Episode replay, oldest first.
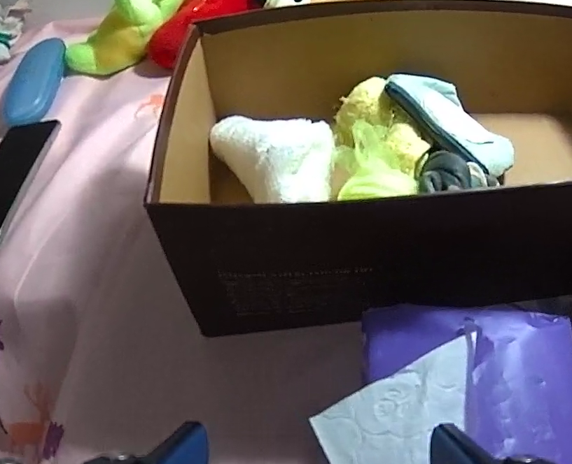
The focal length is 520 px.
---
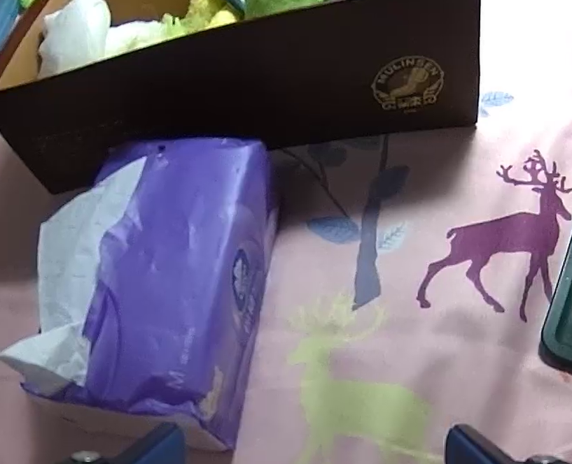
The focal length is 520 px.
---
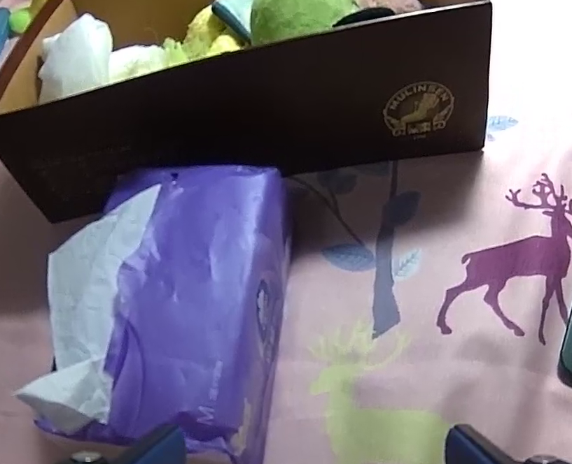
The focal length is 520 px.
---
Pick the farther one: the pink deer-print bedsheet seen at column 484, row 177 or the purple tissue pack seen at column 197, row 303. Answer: The pink deer-print bedsheet.
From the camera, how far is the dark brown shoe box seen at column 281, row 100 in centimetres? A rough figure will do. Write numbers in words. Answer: Twenty-nine centimetres.
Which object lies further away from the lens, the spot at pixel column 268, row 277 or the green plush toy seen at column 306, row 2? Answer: The green plush toy seen at column 306, row 2.
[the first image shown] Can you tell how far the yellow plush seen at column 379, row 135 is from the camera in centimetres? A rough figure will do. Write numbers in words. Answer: Thirty-six centimetres.
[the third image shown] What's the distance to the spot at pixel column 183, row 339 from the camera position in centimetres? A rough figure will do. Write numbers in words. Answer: Twenty-one centimetres.
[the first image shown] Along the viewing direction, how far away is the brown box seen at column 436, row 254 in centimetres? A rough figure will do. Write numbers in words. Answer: Twenty-four centimetres.
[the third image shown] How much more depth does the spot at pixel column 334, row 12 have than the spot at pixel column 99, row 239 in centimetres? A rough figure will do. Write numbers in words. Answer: Six centimetres.
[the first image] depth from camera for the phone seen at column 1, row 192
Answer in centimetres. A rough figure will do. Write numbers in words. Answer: Forty-five centimetres.
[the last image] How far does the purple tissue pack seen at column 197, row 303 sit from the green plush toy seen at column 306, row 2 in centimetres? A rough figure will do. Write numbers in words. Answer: Twenty centimetres.
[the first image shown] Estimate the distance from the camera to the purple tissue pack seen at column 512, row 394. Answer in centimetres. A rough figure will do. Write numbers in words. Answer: Nineteen centimetres.
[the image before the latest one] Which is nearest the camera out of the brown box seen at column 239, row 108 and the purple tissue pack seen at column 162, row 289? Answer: The purple tissue pack.
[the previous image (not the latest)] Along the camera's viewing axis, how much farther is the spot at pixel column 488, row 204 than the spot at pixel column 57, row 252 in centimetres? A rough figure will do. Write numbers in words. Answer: Four centimetres.
